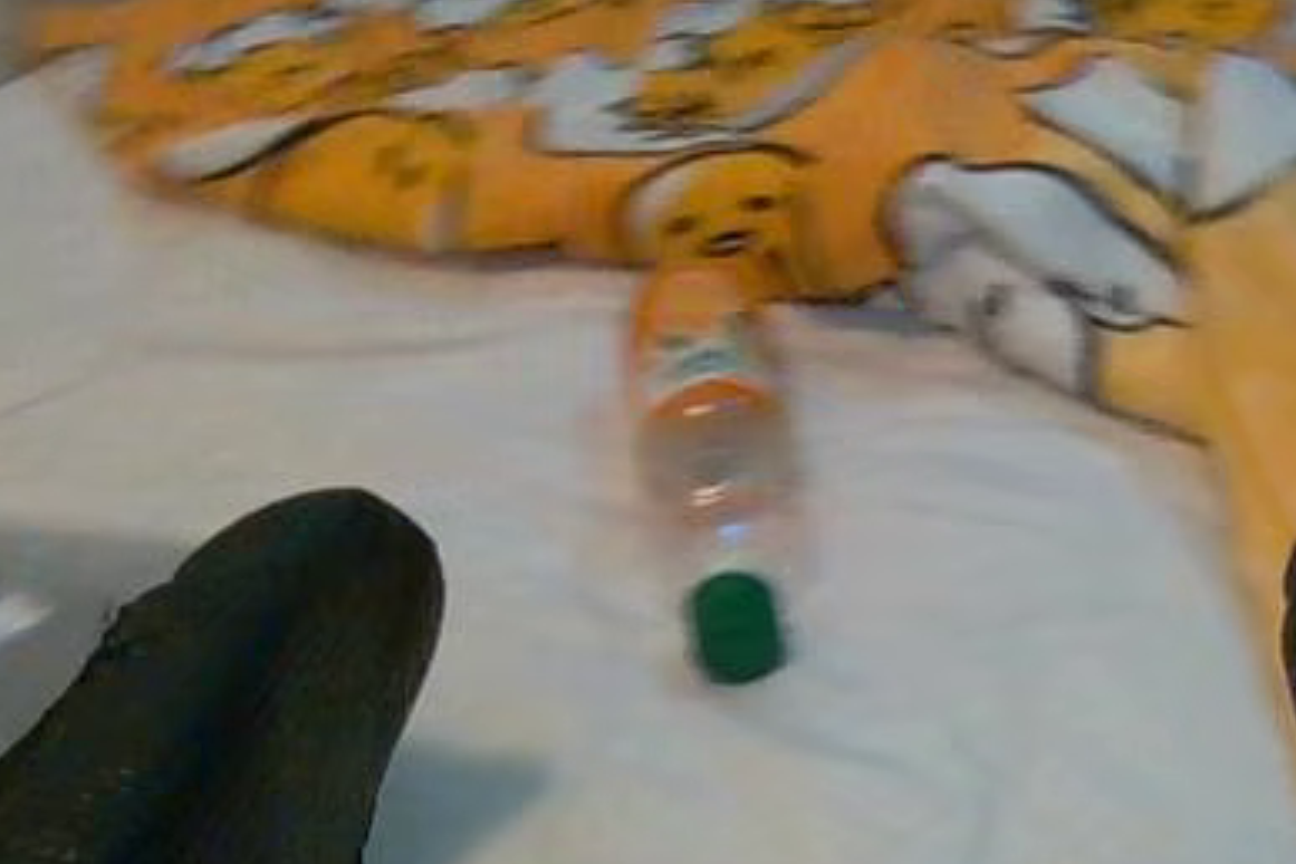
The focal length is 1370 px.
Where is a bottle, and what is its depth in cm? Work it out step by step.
Position in the image: (711, 413)
Edges: (645, 480), (791, 464)
Apparent size = sqrt((791 - 645)**2 + (480 - 464)**2) = 147 px
Physical size ~ 5.1 cm
Distance = focal length * physical size / apparent size = 1370 * 5.1 / 147 = 47.5 cm
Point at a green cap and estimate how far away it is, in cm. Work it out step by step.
Position in the image: (731, 614)
Edges: (726, 575), (745, 680)
Apparent size = sqrt((745 - 726)**2 + (680 - 575)**2) = 107 px
Physical size ~ 3.2 cm
Distance = focal length * physical size / apparent size = 1370 * 3.2 / 107 = 41.0 cm
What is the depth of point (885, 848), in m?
0.36
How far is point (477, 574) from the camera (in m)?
0.47
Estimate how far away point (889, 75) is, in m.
0.56
